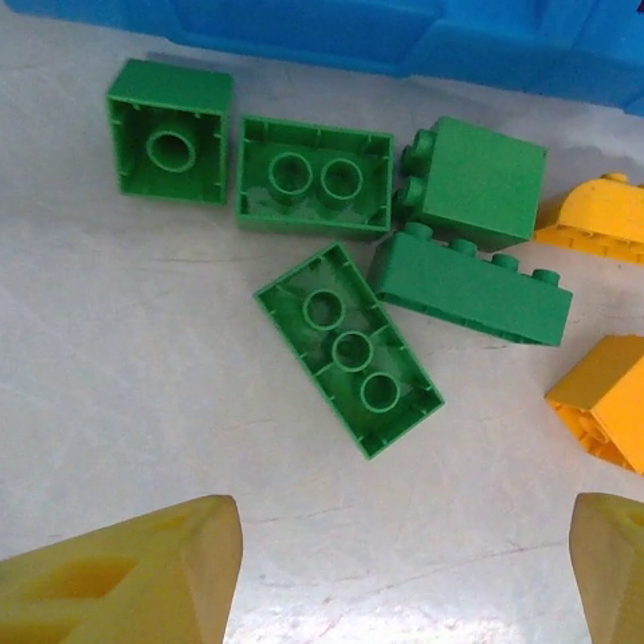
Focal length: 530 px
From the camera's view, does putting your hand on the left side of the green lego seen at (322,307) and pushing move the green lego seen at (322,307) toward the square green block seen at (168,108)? no
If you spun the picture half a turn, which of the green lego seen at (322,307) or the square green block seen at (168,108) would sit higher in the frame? the green lego
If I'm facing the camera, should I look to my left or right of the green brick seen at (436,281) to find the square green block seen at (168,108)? right
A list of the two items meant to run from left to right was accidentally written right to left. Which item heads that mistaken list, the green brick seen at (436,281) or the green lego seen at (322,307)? the green brick
